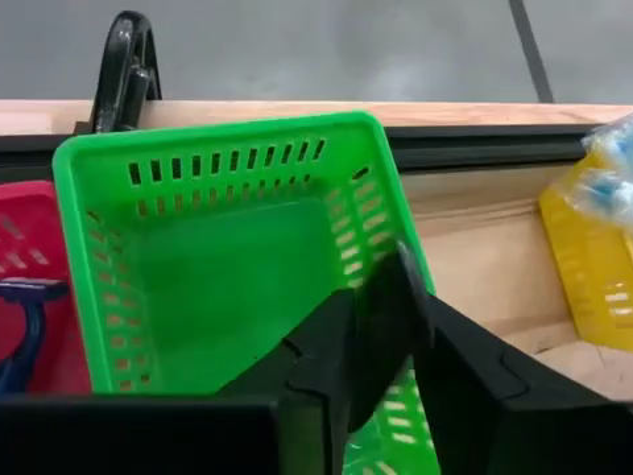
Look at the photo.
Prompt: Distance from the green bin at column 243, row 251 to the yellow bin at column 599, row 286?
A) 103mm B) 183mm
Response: B

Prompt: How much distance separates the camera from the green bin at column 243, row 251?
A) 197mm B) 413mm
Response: A

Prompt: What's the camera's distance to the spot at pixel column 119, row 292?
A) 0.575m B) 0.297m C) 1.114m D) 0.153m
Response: D

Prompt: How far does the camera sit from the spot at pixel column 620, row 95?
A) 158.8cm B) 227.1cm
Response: A

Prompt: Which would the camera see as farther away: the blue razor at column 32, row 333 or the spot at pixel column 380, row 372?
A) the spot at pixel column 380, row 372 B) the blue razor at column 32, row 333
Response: B

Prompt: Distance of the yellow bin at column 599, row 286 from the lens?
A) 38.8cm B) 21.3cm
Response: B

